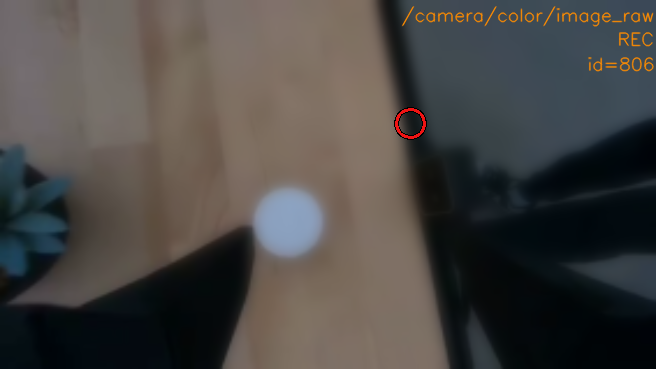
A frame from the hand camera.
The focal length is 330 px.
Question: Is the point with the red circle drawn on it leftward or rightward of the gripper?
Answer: Right

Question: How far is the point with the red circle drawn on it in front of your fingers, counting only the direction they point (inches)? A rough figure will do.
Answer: About 8 inches

